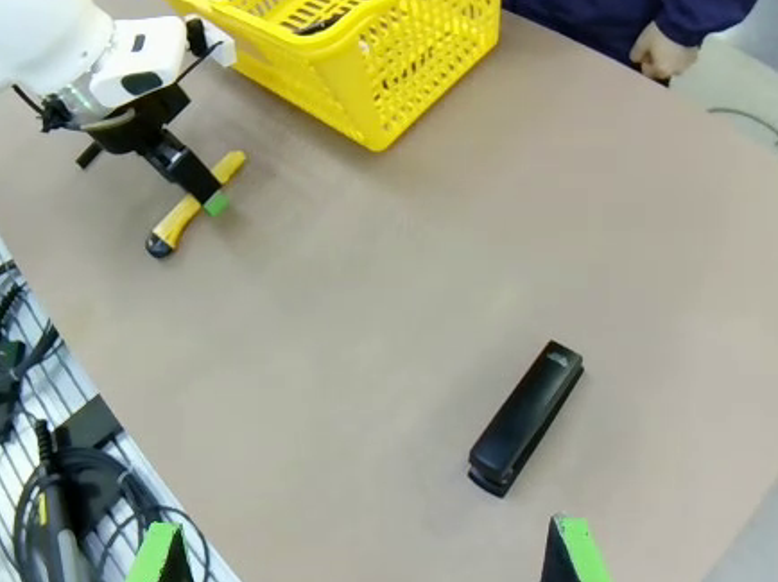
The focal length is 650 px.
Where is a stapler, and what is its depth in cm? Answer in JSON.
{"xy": [526, 418], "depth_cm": 43.8}
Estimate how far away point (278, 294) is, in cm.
63.1
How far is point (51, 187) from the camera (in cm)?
87.0
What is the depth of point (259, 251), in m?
0.662
